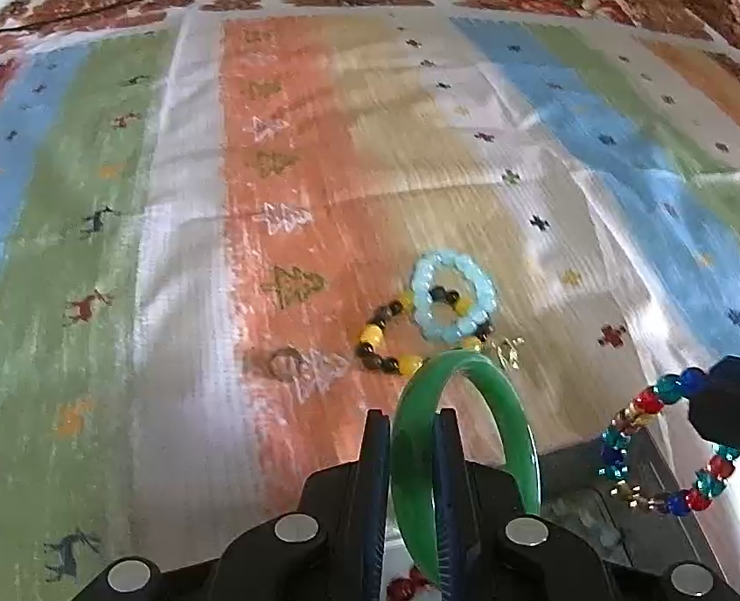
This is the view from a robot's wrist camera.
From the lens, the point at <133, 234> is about thirty-seven centimetres away.
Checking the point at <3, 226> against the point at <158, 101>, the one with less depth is the point at <3, 226>.
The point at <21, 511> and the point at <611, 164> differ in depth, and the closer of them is the point at <21, 511>.
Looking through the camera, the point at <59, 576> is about twenty-one centimetres away.
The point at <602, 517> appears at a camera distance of twenty-four centimetres.
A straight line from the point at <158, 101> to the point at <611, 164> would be forty-five centimetres long.
